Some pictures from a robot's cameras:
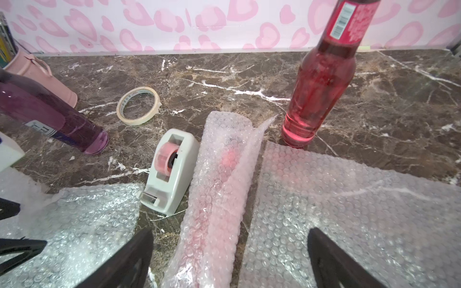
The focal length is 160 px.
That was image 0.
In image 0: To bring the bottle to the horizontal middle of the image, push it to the left.
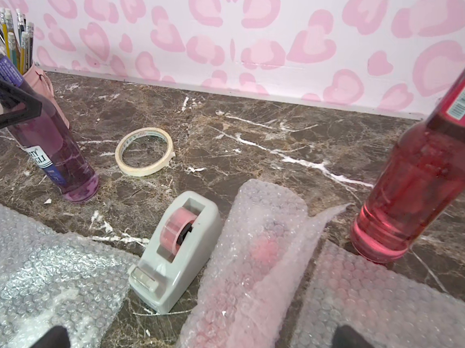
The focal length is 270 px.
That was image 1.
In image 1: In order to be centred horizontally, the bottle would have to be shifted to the left.
